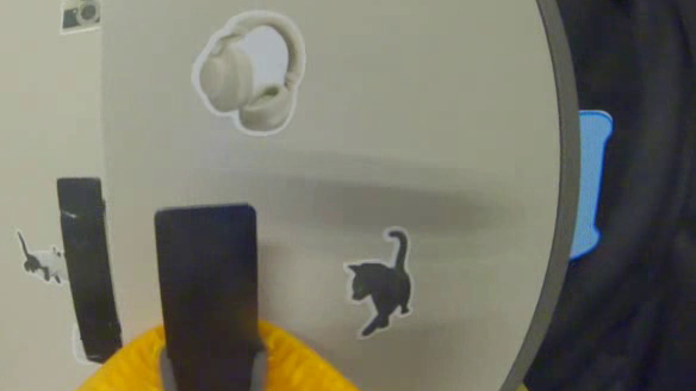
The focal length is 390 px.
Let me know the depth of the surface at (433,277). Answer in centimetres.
Approximately 16.8 cm
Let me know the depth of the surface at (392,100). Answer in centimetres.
Approximately 15.0 cm
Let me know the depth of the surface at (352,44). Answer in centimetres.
Approximately 14.3 cm
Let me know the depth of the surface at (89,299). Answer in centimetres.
Approximately 17.5 cm
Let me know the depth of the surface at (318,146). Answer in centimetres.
Approximately 14.9 cm
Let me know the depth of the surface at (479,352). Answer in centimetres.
Approximately 18.5 cm
